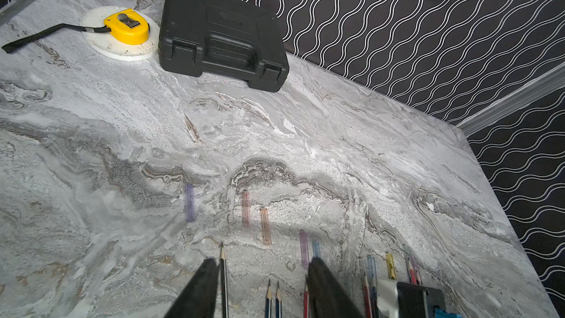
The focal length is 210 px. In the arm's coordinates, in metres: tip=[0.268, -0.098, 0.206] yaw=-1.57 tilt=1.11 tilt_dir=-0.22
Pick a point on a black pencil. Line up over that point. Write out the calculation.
Black pencil: pixel (223, 257)
Where the gripper would land: (198, 292)
Offset right in the image ≈ 0.023 m
Offset up in the image ≈ 0.034 m
Image right, in the arm's axes = (cos(yaw), sin(yaw)) = (cos(-1.57), sin(-1.57)) = (0.001, -1.000)
Image up, in the arm's axes = (-sin(yaw), cos(yaw)) = (1.000, 0.001)
Move = offset right · image right + offset up · image up = 0.023 · (0.001, -1.000) + 0.034 · (1.000, 0.001) = (0.034, -0.023) m
Target = tip + move = (0.268, -0.098) + (0.034, -0.023) = (0.302, -0.121) m
Length of the move = √(0.034² + (-0.023)²) = 0.041 m
Lined up before the move (within 0.02 m)? 0.041 ≥ 0.02, so no
